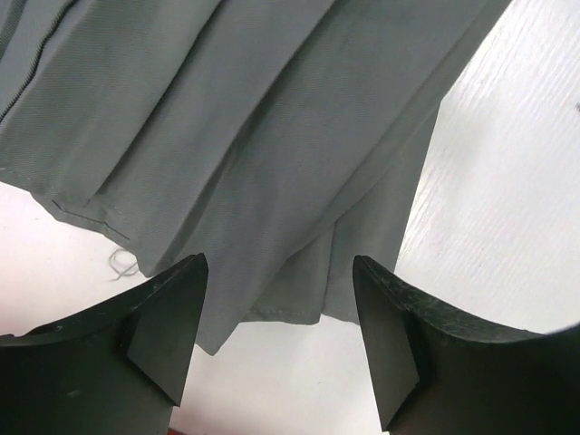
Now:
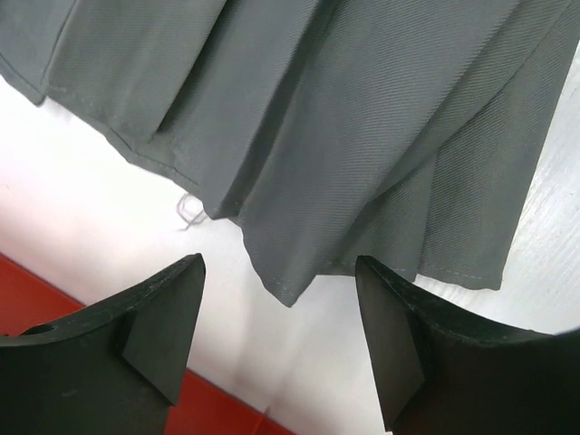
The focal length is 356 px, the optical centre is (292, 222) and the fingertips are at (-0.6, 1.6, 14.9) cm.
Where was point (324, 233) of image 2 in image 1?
[254, 281]
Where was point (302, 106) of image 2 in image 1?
[238, 169]
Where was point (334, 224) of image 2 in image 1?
[264, 271]
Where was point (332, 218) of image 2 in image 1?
[262, 267]
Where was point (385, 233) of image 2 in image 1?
[297, 284]
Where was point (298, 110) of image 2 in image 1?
[235, 172]
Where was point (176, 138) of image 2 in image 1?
[109, 198]
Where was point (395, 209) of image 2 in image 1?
[305, 264]
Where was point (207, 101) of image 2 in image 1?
[143, 169]
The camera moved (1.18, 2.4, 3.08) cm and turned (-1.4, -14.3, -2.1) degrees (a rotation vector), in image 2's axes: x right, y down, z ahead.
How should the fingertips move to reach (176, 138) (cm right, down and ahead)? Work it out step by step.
Same point in image 1: (109, 198)
Lens distortion: small
Without the rotation = (109, 198) rotated by (1.4, 14.3, 2.1) degrees = (211, 187)
Disparity in y = 187 - 138 = 49 px
Pixels from centre = 187 - 222 = -35 px
Depth = (focal length * move down - pixels from centre * move ahead) / disparity = (356 * 2.4 - (-35) * 3.08) / 49 = (854.4 - (-107.8)) / 49 = 962.2 / 49 = 19.6 cm
Right of the camera = (x - centre x) * depth / focal length = (176 - 292) * 19.6 / 356 = -6.4 cm
Down from the camera = (y - centre y) * depth / focal length = (138 - 222) * 19.6 / 356 = -4.6 cm
Offset = (right, down, depth) - fingertips = (-6.4, -4.6, 19.6) - (-0.6, 1.6, 14.9) = (-5.8, -6.2, 4.7) cm
Is that point where the fingertips would close? no
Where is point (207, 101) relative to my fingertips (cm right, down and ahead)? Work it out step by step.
Same point in image 1: (143, 169)
Lens distortion: small
Without the rotation = (143, 169) rotated by (1.4, 14.3, 2.1) degrees = (241, 160)
Disparity in y = 160 - 101 = 59 px
Pixels from centre = 160 - 222 = -62 px
Depth = (focal length * move down - pixels from centre * move ahead) / disparity = (356 * 2.4 - (-62) * 3.08) / 59 = (854.4 - (-190.96)) / 59 = 1045.36 / 59 = 17.7 cm
Right of the camera = (x - centre x) * depth / focal length = (207 - 292) * 17.7 / 356 = -4.2 cm
Down from the camera = (y - centre y) * depth / focal length = (101 - 222) * 17.7 / 356 = -6.0 cm
Offset = (right, down, depth) - fingertips = (-4.2, -6.0, 17.7) - (-0.6, 1.6, 14.9) = (-3.6, -7.6, 2.8) cm
Is that point where the fingertips would close? no
